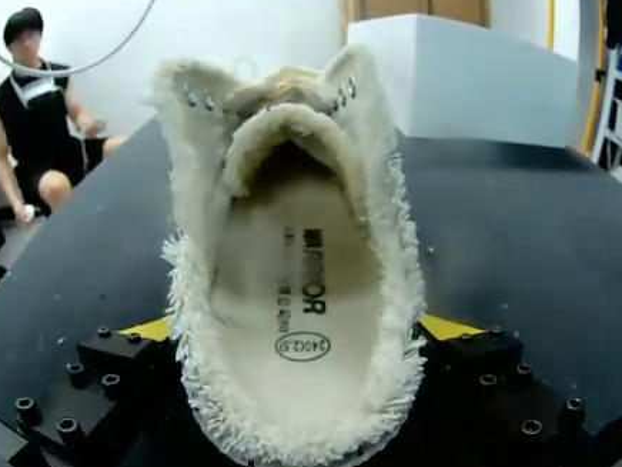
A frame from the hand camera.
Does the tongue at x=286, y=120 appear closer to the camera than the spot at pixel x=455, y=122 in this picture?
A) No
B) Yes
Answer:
B) Yes
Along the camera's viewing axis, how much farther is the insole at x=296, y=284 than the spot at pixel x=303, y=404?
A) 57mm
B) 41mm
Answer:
B) 41mm
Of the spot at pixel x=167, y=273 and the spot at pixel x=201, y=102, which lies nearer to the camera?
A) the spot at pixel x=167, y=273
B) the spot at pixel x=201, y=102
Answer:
B) the spot at pixel x=201, y=102
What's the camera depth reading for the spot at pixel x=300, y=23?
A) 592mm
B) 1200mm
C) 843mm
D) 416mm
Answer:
B) 1200mm
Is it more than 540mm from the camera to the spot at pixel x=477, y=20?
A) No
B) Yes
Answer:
B) Yes
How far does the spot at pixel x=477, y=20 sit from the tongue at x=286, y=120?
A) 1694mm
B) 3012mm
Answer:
A) 1694mm
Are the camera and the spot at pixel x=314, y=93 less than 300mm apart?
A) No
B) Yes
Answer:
B) Yes
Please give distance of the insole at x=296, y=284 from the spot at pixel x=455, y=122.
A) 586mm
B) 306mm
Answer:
B) 306mm
